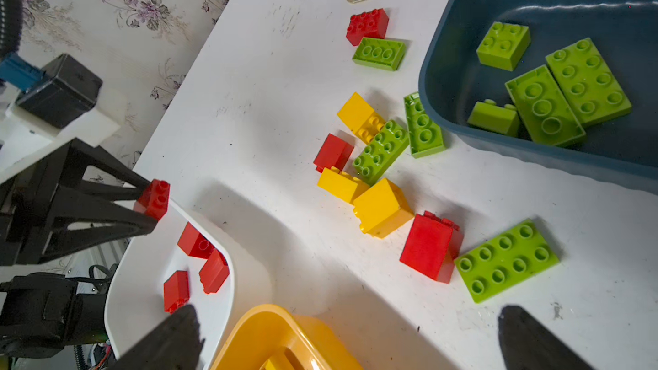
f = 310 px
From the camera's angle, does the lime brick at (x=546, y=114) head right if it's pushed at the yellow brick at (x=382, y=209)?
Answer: No
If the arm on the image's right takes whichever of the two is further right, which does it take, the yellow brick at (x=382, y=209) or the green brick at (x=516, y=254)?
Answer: The green brick
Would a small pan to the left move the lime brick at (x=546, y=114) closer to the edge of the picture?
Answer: Yes
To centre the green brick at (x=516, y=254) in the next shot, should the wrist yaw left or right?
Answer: Right
